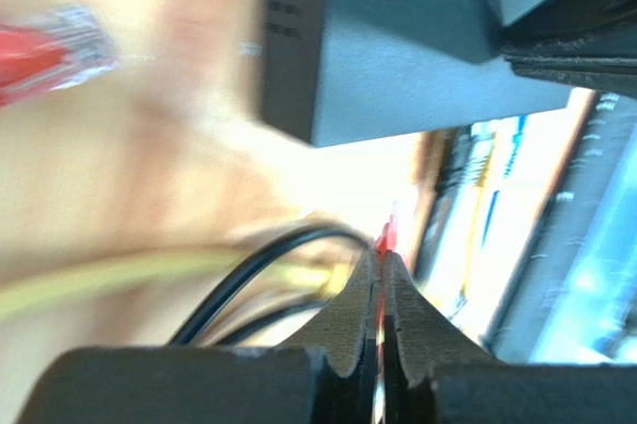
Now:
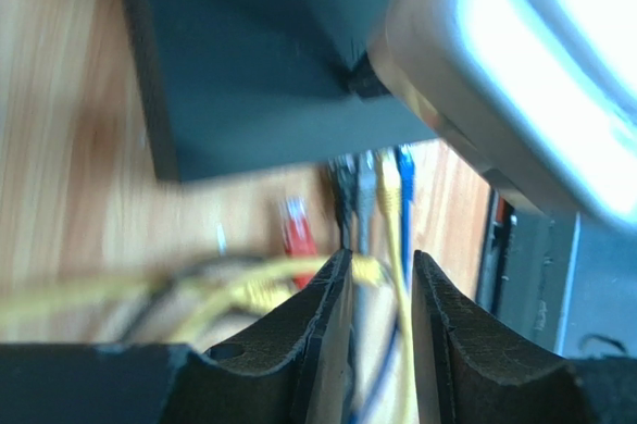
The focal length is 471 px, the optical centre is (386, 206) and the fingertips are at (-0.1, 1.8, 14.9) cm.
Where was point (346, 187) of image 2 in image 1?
[459, 153]
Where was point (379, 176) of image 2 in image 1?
[493, 146]
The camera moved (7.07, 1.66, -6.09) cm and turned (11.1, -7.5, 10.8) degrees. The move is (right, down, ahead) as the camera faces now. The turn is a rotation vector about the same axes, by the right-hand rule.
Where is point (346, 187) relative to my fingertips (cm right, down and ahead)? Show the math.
Match in image 1: (459, 153)
Lens distortion: small
Corrected for the turn = (459, 153) rotated by (-11.1, 7.5, -10.8) degrees = (520, 225)
Disparity in x = 520 - 346 = 174 px
Pixels from centre = 520 - 386 = 134 px
Depth = (focal length * move right - pixels from centre * move ahead) / disparity = (471 * 7.07 - 134 * (-6.09)) / 174 = (3329.97 - (-816.06)) / 174 = 4146.03 / 174 = 23.8 cm
Right of the camera = (x - centre x) * depth / focal length = (346 - 386) * 23.8 / 471 = -2.0 cm
Down from the camera = (y - centre y) * depth / focal length = (187 - 206) * 23.8 / 471 = -1.0 cm
Offset = (right, down, depth) - fingertips = (-2.0, -1.0, 23.8) - (-0.1, 1.8, 14.9) = (-1.9, -2.8, 8.9) cm
Would closing now pinch that exact spot? no
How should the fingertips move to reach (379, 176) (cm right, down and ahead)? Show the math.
Match in image 1: (493, 146)
Lens distortion: small
Corrected for the turn = (493, 146) rotated by (-11.1, 7.5, -10.8) degrees = (554, 211)
Disparity in x = 554 - 379 = 175 px
Pixels from centre = 554 - 386 = 168 px
Depth = (focal length * move right - pixels from centre * move ahead) / disparity = (471 * 7.07 - 168 * (-6.09)) / 175 = (3329.97 - (-1023.12)) / 175 = 4353.09 / 175 = 24.9 cm
Right of the camera = (x - centre x) * depth / focal length = (379 - 386) * 24.9 / 471 = -0.4 cm
Down from the camera = (y - centre y) * depth / focal length = (176 - 206) * 24.9 / 471 = -1.6 cm
Offset = (right, down, depth) - fingertips = (-0.4, -1.6, 24.9) - (-0.1, 1.8, 14.9) = (-0.3, -3.4, 10.0) cm
Would closing now pinch that exact spot? no
